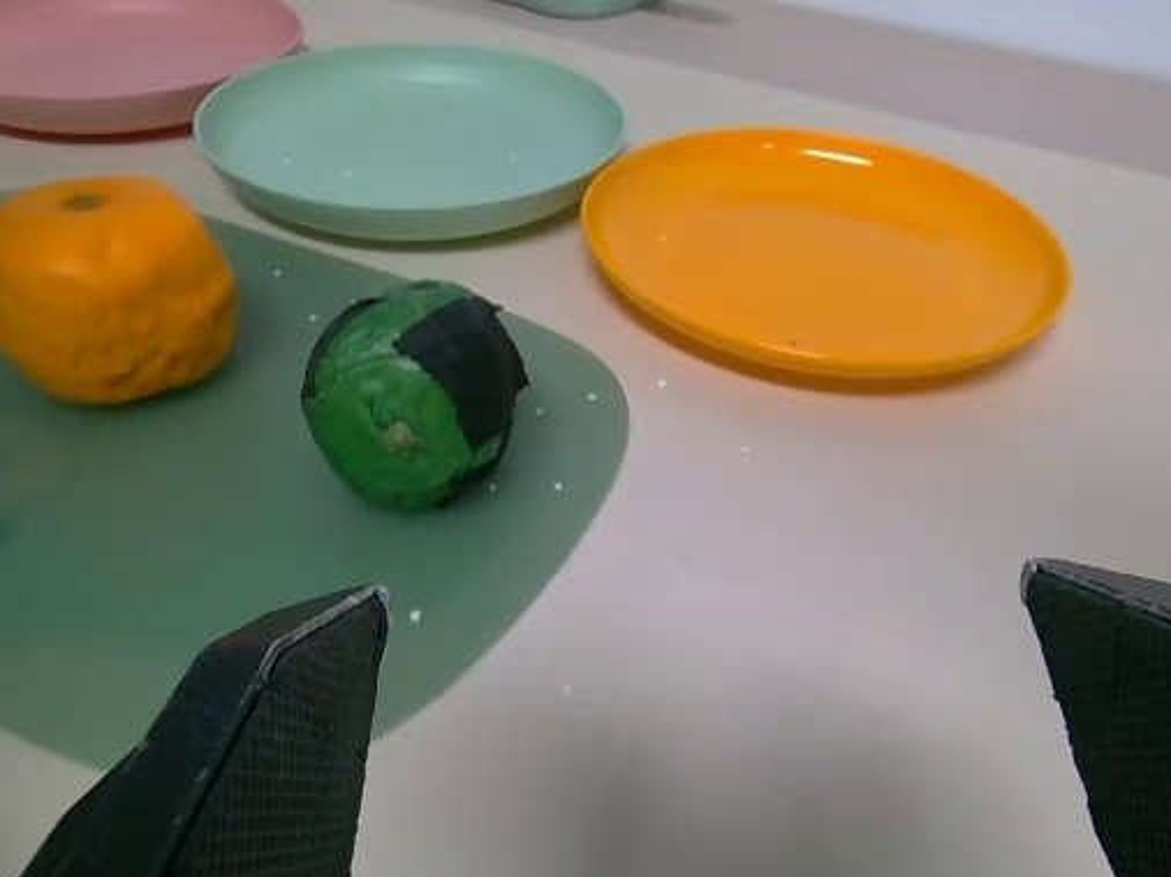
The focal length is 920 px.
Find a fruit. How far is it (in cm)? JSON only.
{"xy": [102, 288], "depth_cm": 25.7}
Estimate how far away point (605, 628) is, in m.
0.246
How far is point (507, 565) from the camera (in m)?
0.257
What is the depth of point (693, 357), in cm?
34.2
